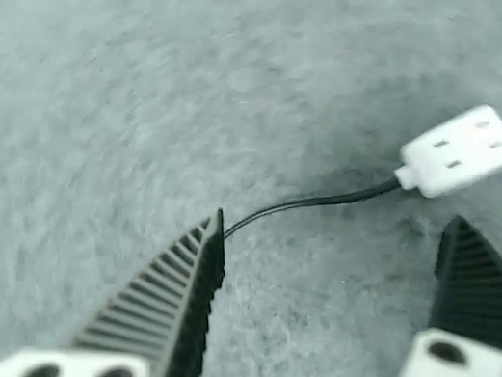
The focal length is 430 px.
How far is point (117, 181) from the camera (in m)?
0.278
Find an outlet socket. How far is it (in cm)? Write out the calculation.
Pixel: (460, 150)
Opposite edges: (439, 124), (470, 183)
Apparent size = √((470 − 439)² + (183 − 124)²) = 67 px
Actual size ≈ 3.3 cm
Distance = focal length × actual size ÷ apparent size = 430 × 3.3 ÷ 67 = 21.2 cm
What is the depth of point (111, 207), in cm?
27.3
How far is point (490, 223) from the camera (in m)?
0.219
